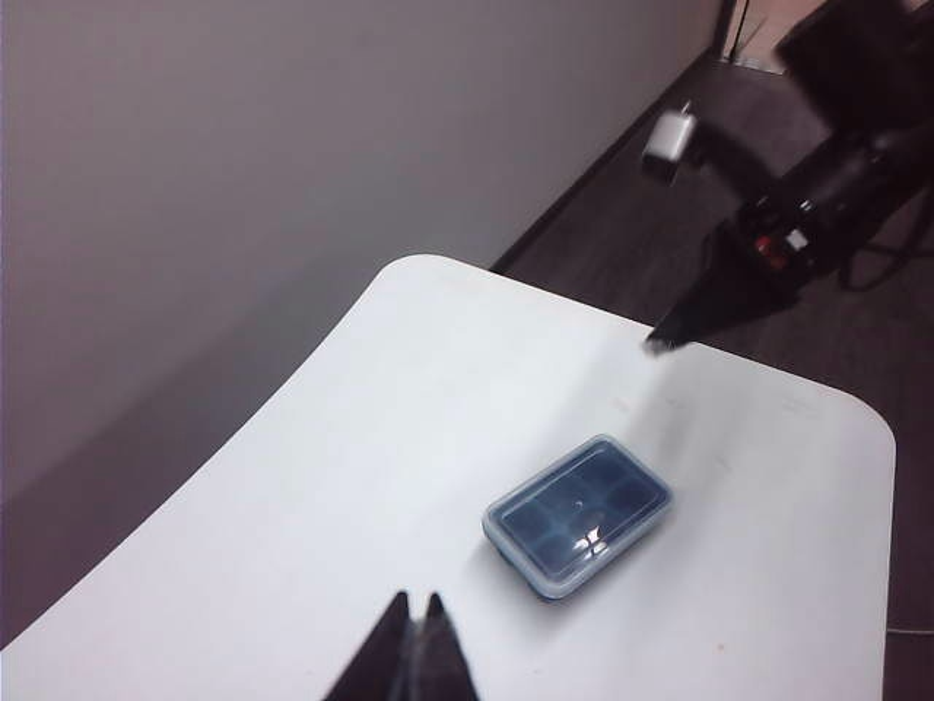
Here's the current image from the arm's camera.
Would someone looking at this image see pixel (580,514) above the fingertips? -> Yes
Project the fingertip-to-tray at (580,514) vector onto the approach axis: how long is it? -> 9.6 inches
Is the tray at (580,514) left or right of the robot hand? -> Right
